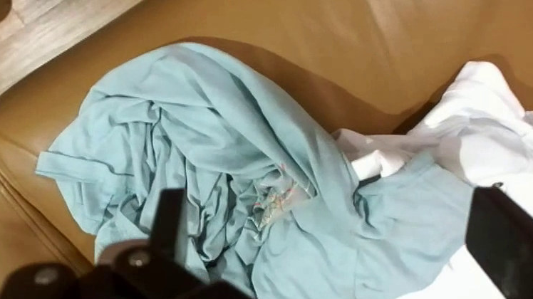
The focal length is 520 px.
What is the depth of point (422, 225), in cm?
43.3
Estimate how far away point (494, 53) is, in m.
0.478
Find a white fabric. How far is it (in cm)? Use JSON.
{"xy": [484, 137], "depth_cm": 43.6}
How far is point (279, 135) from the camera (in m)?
0.429
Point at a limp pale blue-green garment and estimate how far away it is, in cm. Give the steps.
Location: (187, 124)
Edge pixels: (79, 113), (423, 287)
Apparent size = sqrt((423 - 79)**2 + (287 - 113)**2) = 386 px
True size ~ 35.4 cm
Depth = focal length * true size / apparent size = 520 * 35.4 / 386 = 47.7 cm
